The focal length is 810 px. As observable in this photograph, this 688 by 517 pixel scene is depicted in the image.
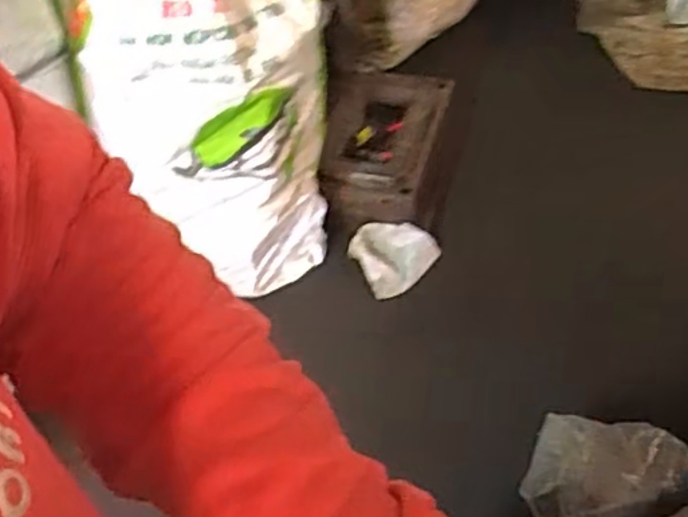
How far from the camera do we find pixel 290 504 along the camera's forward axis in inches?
10.58

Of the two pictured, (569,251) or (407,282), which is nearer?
(407,282)

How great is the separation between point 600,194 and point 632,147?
0.523 feet

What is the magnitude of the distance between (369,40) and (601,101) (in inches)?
27.29

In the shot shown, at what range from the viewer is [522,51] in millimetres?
2406

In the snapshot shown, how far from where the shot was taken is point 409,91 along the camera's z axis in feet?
6.08

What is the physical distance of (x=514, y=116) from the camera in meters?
2.37

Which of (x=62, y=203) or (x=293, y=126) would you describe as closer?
(x=62, y=203)

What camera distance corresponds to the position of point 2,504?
0.634ft

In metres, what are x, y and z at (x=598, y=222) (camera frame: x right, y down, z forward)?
(0.682, -0.097, 2.143)

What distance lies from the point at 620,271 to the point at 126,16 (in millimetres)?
1386

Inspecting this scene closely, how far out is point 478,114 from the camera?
7.919ft

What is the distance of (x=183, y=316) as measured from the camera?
0.987ft

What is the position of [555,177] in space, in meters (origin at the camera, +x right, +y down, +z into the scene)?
(0.598, -0.227, 2.268)

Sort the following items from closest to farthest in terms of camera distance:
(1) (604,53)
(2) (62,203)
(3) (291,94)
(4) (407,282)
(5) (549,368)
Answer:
(2) (62,203) < (3) (291,94) < (4) (407,282) < (5) (549,368) < (1) (604,53)

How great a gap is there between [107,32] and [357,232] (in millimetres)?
681

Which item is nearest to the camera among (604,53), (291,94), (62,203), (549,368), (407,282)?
(62,203)

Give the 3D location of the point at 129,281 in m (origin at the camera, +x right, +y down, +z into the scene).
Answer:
(-0.077, 0.008, 0.298)

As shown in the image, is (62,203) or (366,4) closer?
(62,203)

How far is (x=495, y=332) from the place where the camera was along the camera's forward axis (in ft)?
6.96

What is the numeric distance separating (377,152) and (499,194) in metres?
0.73

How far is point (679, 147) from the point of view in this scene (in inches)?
82.81

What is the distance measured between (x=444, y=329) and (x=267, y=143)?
97.3 cm
